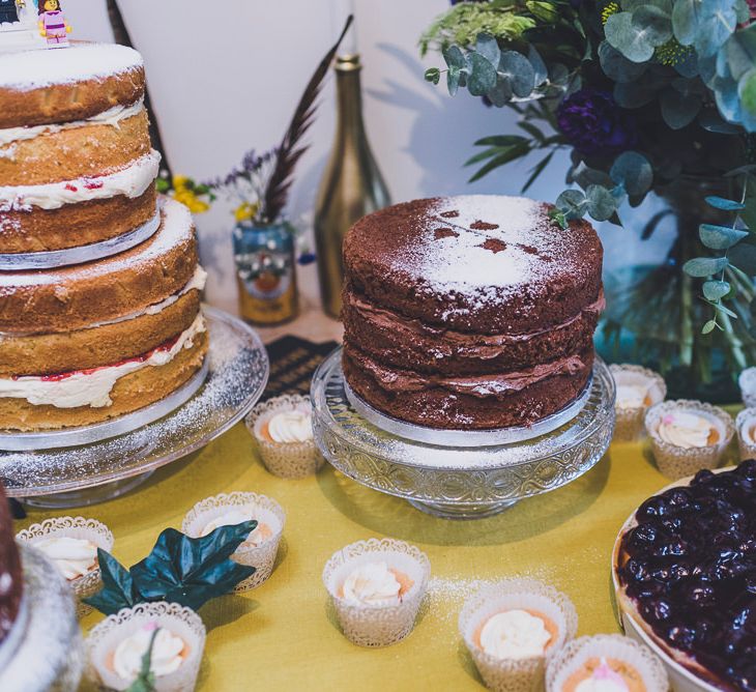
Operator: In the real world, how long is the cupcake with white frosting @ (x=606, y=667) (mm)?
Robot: I'd guess 75 millimetres.
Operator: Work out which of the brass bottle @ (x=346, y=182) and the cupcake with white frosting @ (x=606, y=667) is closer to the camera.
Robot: The cupcake with white frosting.
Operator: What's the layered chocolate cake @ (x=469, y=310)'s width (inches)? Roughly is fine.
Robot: Around 8 inches across.
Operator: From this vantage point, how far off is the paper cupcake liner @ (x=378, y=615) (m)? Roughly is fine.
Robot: I'd say 0.90 metres.
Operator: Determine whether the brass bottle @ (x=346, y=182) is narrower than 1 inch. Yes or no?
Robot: No.
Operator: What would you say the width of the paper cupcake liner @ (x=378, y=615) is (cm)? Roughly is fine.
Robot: Close to 8 centimetres.
